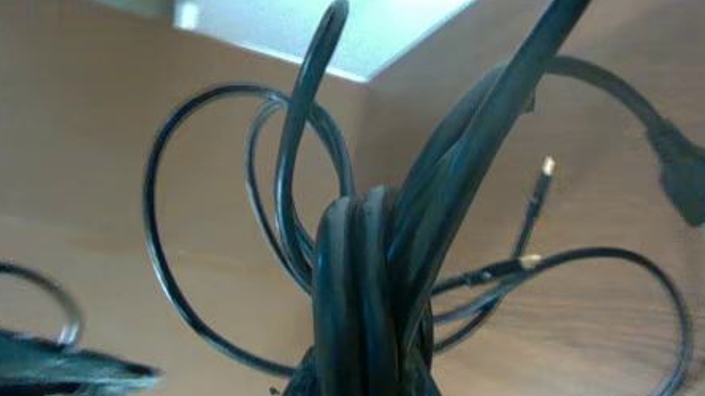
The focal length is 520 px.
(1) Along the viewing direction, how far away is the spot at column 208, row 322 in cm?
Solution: around 95.3 cm
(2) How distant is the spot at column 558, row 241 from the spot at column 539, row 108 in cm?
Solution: around 14.7 cm
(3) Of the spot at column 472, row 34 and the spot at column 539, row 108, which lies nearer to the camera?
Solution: the spot at column 539, row 108
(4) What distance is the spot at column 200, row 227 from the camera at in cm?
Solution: around 96.0 cm
